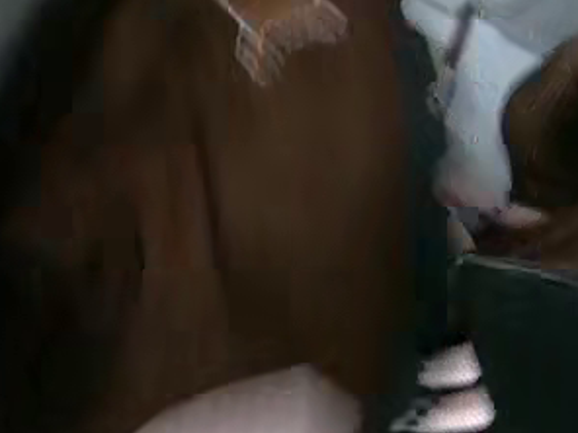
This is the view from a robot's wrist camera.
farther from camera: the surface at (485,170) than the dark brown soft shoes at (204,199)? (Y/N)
Y
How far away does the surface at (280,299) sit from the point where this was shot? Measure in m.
approximately 0.111 m
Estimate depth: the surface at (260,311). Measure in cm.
approximately 10.9 cm
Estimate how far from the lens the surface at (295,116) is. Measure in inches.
approximately 4.7 in
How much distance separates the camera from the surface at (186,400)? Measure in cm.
approximately 10.0 cm
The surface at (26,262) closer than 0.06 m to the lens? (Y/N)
N
